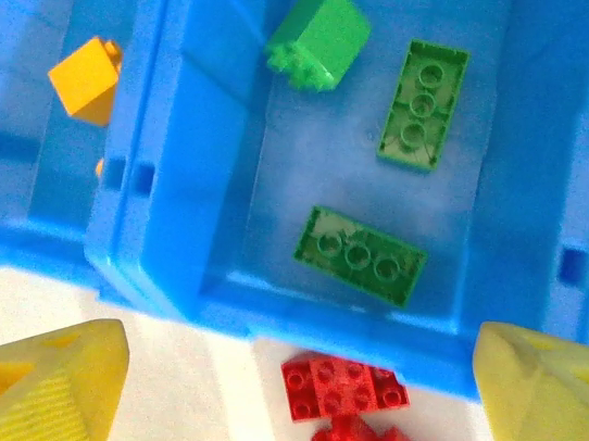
If the square yellow brick seen at (84,79) were mistakenly moved to exactly where the green brick seen at (366,259) is, would it shift to the right or left?
right
Counting objects from the left edge of the photo, would the green brick seen at (366,259) be counted before the square yellow brick seen at (84,79)?
no
To crop the green brick seen at (366,259) out of the photo while keeping the square yellow brick seen at (84,79), which edge should you trim from: bottom or top?
bottom
